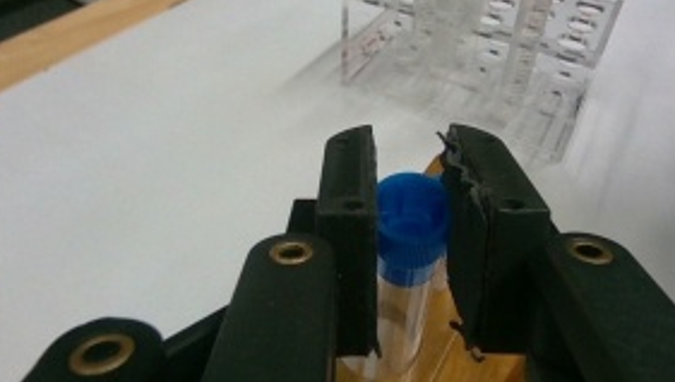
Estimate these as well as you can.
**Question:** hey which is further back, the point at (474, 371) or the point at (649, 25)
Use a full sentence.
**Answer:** Between the point at (474, 371) and the point at (649, 25), the greater distance from the camera belongs to the point at (649, 25).

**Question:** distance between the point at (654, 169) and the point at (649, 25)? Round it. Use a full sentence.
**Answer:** The point at (654, 169) and the point at (649, 25) sit about 8 inches from each other.

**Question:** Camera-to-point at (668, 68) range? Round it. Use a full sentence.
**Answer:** The distance from the camera to the point at (668, 68) is 15 inches.

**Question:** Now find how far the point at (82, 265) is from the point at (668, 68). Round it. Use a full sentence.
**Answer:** The segment joining the point at (668, 68) and the point at (82, 265) has a length of 16 inches.

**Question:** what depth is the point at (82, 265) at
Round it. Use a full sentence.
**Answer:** The camera is separated from the point at (82, 265) by 10 inches.

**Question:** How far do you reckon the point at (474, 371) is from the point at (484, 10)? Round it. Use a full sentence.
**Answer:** Taking depth into account, the point at (474, 371) and the point at (484, 10) are 8 inches apart.

